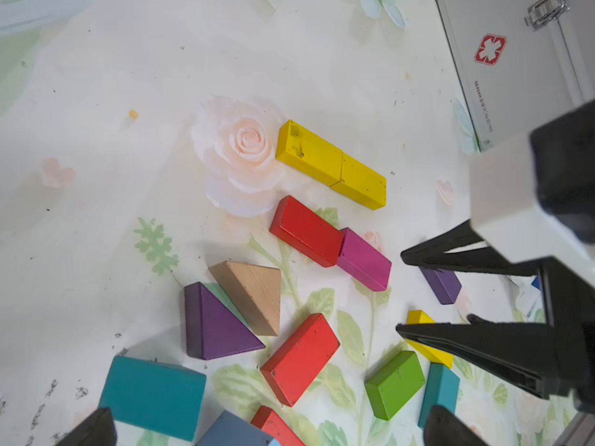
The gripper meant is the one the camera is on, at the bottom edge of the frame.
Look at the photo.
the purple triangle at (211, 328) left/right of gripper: left
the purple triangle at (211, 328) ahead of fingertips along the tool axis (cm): 7.9
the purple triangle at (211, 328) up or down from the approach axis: down
